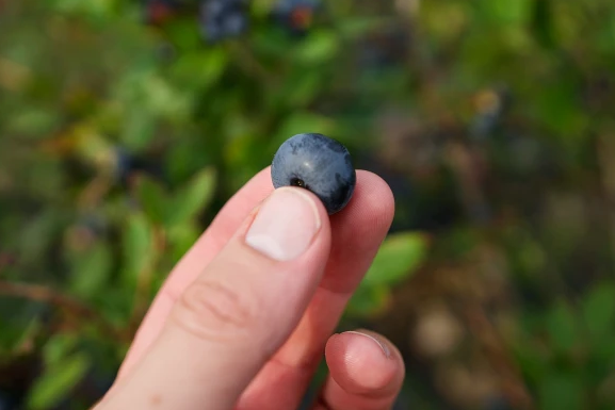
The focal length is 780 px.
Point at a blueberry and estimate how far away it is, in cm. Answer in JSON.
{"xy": [316, 168], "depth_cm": 14.4}
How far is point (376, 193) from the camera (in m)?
0.155
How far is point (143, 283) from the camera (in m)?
0.201
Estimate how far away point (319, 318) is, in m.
0.176
